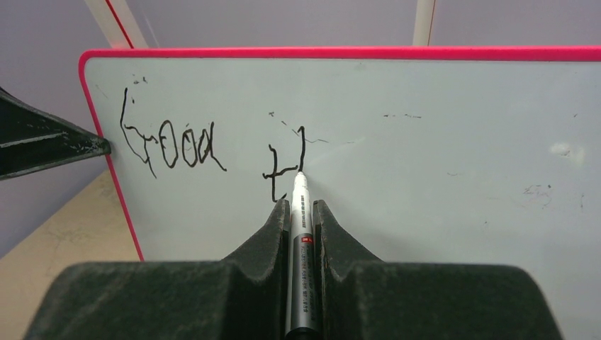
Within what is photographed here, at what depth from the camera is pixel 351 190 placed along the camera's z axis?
7.69 inches

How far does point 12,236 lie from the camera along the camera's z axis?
20.55 inches

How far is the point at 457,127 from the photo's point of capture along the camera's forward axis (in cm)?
15.6

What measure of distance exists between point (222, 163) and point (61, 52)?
1.751 ft

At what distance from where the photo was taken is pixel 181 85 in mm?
219

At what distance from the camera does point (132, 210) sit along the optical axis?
0.309m

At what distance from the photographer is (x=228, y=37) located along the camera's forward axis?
62.7 centimetres

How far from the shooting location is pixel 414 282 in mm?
33

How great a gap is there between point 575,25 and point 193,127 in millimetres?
495

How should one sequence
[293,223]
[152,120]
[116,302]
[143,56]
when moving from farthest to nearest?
[152,120] → [143,56] → [293,223] → [116,302]

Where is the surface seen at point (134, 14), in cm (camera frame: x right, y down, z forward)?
(-36.9, -34.3, 65.3)

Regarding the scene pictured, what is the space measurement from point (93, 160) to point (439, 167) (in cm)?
68.0

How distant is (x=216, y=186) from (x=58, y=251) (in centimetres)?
42.0

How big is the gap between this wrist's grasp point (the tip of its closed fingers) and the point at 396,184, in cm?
6.7

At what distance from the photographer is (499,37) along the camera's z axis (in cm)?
44.0

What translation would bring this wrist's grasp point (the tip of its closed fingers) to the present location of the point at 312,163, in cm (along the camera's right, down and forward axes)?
(0.6, -3.3, 5.1)

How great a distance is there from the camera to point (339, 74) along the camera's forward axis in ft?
0.557

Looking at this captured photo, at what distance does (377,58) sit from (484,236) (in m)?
0.115

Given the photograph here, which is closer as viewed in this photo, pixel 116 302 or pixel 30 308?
pixel 116 302

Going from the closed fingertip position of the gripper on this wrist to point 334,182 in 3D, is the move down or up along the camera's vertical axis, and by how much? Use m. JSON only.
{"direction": "up", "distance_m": 0.021}

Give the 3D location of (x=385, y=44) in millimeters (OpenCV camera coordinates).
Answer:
(132, -218, 513)

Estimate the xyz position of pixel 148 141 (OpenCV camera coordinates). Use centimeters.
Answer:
(-13.2, -2.8, 25.7)

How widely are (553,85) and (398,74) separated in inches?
2.63

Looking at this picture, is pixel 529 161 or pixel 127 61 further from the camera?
pixel 127 61

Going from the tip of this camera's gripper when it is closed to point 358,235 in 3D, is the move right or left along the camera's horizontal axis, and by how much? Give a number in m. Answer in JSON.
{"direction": "right", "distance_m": 0.037}

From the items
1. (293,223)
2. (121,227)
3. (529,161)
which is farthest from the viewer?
(121,227)
